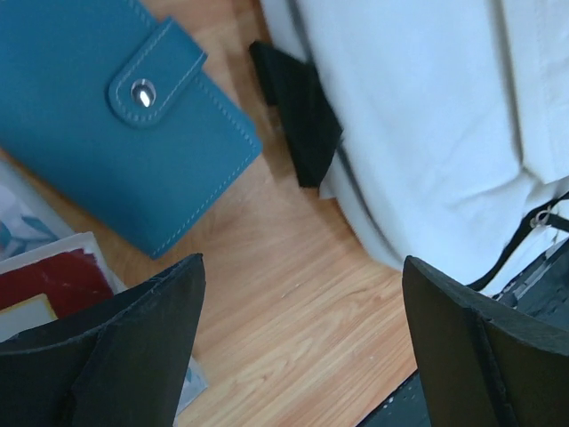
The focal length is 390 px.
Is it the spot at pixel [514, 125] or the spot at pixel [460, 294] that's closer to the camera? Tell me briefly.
The spot at pixel [460, 294] is closer.
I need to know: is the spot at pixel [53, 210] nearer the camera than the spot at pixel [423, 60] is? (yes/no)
Yes
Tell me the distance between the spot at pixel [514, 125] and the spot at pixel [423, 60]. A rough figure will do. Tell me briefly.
I'd say 11 centimetres.
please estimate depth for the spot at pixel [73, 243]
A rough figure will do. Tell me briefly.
It's 13 centimetres away.
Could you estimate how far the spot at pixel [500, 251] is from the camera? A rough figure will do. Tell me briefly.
24 centimetres or so.
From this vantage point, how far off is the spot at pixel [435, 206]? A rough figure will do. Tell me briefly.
Roughly 21 centimetres from the viewpoint.
